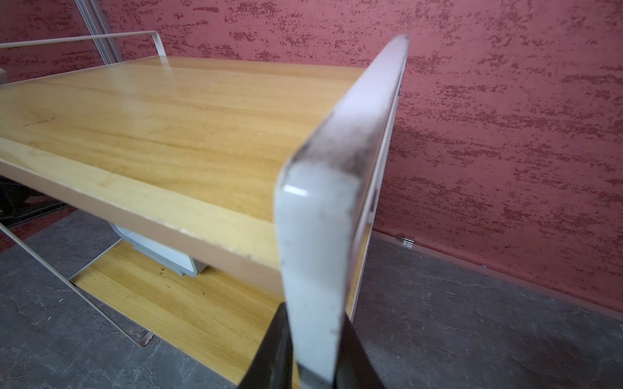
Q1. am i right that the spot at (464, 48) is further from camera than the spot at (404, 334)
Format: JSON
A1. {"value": false}

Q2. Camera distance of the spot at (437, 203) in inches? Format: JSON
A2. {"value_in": 16.6}

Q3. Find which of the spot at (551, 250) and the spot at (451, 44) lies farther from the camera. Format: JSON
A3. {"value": "spot at (551, 250)"}

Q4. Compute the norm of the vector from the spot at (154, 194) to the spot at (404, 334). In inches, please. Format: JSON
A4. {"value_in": 15.5}

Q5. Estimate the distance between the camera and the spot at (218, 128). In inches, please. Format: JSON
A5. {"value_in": 4.2}

